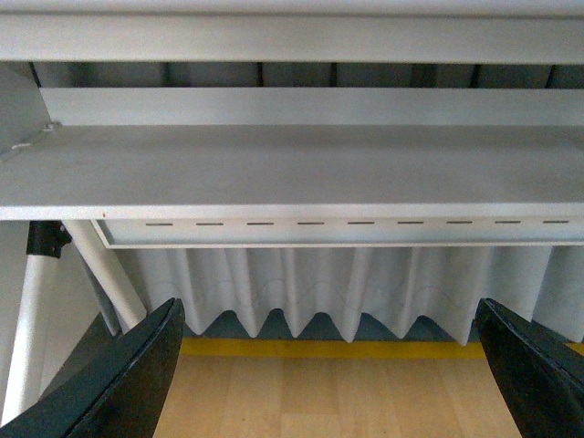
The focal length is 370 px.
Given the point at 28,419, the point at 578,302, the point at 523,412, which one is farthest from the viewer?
the point at 578,302

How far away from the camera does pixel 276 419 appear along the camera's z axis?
743 millimetres

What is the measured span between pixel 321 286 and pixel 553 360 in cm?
75.2

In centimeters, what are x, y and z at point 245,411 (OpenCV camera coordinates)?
(-9.8, 39.2, 75.7)

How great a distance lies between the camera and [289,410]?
760mm

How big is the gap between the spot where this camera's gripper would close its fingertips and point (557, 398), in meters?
0.055

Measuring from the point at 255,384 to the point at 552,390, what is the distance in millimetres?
820

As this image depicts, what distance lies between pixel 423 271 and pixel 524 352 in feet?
2.534

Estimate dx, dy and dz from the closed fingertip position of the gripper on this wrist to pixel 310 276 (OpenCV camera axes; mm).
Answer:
(33, 92, 702)

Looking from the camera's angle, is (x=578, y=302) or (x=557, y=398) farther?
(x=578, y=302)

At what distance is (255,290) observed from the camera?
0.819 metres

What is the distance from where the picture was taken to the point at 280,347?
0.897 meters

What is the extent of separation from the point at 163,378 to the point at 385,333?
0.891m

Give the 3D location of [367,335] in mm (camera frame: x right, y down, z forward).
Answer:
(188, 276, 903)

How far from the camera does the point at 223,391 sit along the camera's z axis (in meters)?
0.799

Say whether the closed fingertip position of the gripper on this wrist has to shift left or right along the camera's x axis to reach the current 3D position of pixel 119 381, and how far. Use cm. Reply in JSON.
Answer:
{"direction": "left", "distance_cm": 4.2}

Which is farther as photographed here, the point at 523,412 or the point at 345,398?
the point at 345,398

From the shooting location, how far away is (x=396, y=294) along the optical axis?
829 millimetres

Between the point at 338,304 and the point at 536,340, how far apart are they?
2.431 feet

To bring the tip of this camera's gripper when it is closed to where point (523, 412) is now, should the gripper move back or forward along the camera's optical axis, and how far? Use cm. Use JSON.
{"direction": "back", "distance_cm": 2.1}

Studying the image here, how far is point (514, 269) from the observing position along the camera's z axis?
774mm

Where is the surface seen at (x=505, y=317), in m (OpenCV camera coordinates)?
(0.052, 0.023, 0.088)

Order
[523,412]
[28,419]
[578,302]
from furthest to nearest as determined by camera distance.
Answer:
[578,302] > [523,412] > [28,419]

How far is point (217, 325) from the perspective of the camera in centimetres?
91.2

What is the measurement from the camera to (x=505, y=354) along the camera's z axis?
86mm

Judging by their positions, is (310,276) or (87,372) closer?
(87,372)

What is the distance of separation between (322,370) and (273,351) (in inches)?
5.04
